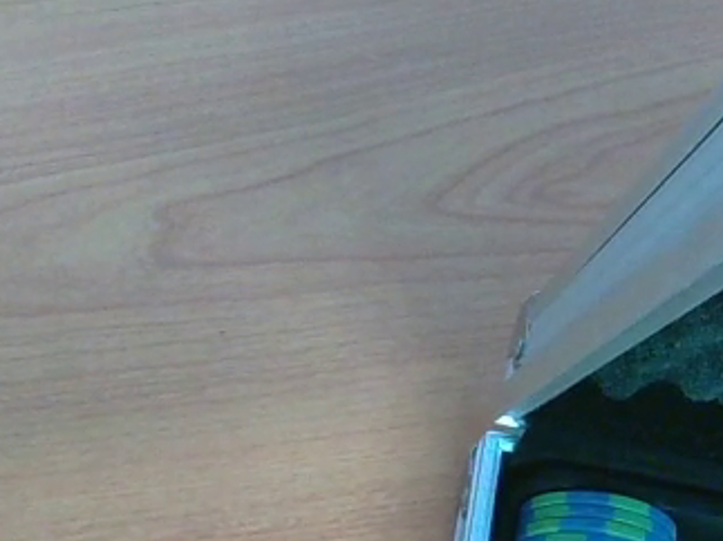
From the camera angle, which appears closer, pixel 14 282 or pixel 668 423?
pixel 668 423

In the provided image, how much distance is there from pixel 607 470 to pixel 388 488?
0.212 feet

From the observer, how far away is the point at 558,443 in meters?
0.22

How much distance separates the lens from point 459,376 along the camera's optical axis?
27.1cm

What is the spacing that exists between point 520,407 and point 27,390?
147mm

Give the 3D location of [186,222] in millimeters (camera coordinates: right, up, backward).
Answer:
(-57, 15, -287)

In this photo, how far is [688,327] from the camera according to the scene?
0.590 ft

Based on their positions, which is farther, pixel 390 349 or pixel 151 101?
pixel 151 101

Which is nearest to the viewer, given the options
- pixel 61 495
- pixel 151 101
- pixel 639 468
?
pixel 639 468

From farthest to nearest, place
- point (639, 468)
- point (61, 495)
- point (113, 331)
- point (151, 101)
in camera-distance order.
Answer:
point (151, 101) → point (113, 331) → point (61, 495) → point (639, 468)

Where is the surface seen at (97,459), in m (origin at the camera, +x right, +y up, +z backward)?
(-0.078, -0.056, -0.249)

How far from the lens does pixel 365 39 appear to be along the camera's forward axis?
0.33 metres

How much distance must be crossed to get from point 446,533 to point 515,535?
0.03 meters

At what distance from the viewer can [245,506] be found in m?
0.25

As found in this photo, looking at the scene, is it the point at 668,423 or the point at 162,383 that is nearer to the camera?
the point at 668,423

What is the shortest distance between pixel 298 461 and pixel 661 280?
0.487ft

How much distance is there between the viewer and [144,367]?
0.26 m

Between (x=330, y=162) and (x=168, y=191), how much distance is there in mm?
55

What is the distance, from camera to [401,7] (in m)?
0.33

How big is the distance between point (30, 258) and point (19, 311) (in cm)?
1.9

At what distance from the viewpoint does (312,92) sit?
1.030ft

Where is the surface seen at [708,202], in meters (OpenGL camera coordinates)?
(0.047, 0.009, -0.125)

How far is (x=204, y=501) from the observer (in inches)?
9.71
